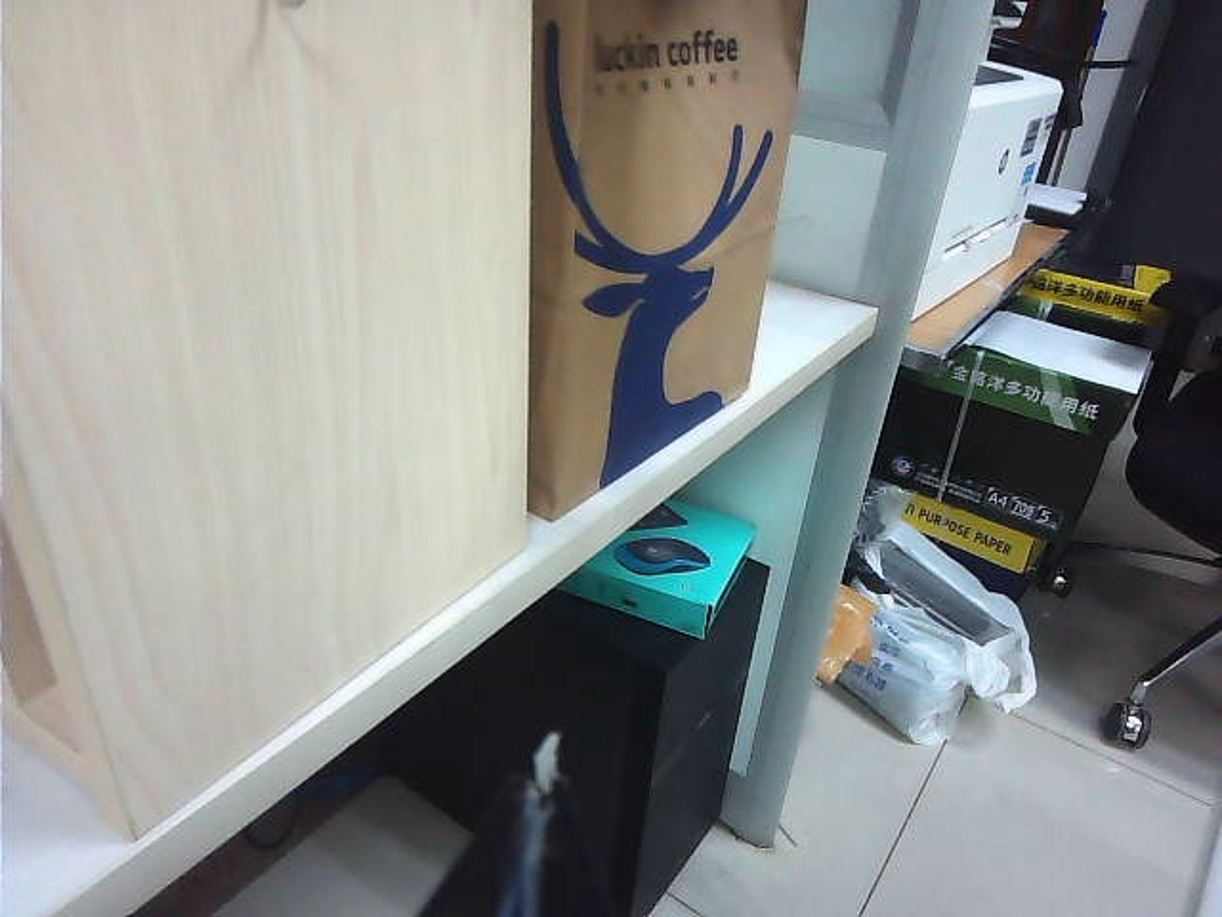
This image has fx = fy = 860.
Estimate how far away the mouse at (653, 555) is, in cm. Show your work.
Physical size ≈ 9.0 cm
Endpoints: (615, 555), (705, 555)
Size in pixels = 705 − 615 = 90 px
Depth = focal length × physical size / size in pixels = 860 × 9.0 / 90 = 86.0 cm
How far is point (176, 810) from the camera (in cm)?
27.6
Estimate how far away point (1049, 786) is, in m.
1.21
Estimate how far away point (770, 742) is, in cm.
100.7
